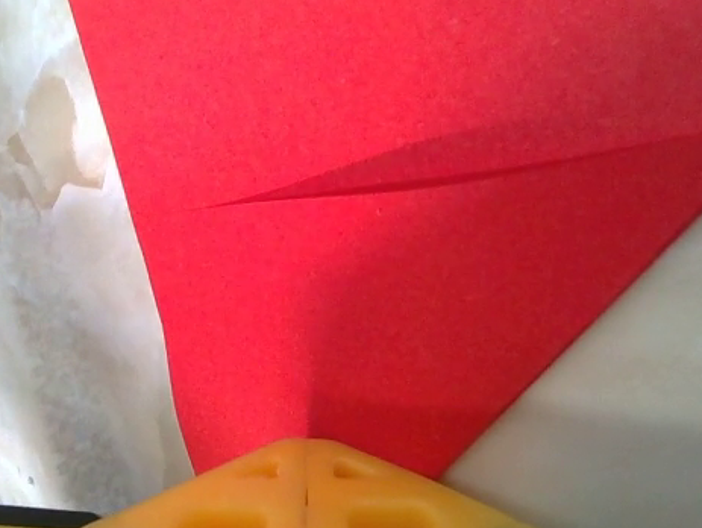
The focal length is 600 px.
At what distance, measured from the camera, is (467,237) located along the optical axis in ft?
0.217

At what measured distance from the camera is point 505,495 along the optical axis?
73mm

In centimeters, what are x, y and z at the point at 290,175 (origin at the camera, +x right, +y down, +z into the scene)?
(-0.8, -1.2, 8.0)

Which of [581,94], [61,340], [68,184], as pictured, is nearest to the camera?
[581,94]

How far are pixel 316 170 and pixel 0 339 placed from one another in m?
0.153

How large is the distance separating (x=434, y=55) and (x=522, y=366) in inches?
1.37

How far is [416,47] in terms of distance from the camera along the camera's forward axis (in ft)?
0.213

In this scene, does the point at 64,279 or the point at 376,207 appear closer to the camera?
the point at 376,207

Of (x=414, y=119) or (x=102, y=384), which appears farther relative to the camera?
(x=102, y=384)

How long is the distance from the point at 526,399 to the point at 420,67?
38mm

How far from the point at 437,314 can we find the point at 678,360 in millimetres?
25

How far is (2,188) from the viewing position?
0.497ft

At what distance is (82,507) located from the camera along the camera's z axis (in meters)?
0.168

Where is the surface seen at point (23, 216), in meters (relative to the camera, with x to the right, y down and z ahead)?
(-0.084, -0.012, 0.146)

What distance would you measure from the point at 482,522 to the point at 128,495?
0.352 ft

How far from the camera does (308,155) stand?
0.254 feet

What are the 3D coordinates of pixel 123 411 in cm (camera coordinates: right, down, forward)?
(-5.3, 3.4, 13.6)

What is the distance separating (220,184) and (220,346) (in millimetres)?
29

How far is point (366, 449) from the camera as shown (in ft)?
0.282

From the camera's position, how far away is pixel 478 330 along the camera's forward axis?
0.069 meters

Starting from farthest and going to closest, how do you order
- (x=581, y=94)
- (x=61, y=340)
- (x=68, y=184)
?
(x=61, y=340)
(x=68, y=184)
(x=581, y=94)

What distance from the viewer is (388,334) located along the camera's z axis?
78mm
